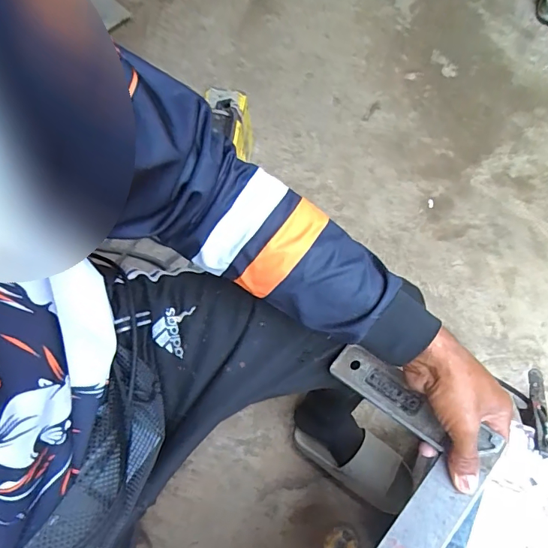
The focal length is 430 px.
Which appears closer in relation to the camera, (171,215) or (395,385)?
(171,215)

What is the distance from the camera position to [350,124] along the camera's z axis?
4.109 feet

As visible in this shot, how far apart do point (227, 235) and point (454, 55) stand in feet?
4.074

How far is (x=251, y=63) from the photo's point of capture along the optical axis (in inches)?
51.49

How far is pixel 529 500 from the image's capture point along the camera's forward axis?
0.545 metres

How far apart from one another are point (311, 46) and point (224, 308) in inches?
44.93

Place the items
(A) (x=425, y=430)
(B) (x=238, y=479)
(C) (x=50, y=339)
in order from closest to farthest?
1. (C) (x=50, y=339)
2. (A) (x=425, y=430)
3. (B) (x=238, y=479)

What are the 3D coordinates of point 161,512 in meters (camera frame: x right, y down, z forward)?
(-0.230, 0.493, 0.882)

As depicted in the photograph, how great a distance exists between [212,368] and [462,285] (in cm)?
77.8

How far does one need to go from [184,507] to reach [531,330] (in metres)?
0.875

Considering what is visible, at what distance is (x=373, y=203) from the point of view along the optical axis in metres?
1.164

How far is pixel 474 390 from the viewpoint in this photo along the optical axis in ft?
1.119

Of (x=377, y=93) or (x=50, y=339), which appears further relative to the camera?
(x=377, y=93)

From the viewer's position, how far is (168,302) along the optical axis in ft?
1.567

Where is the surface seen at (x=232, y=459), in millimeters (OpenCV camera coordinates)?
(-87, 399, 907)

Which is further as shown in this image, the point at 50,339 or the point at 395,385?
the point at 395,385

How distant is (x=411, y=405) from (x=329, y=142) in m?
0.966

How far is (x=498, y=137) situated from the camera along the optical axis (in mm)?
1169

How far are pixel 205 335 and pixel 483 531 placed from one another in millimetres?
465

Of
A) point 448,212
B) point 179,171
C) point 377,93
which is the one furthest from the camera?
point 377,93

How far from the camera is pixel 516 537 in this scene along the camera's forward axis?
52.7 centimetres

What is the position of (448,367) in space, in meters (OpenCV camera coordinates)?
(0.148, 0.079, 0.344)

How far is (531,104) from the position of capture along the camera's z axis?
120.8 centimetres
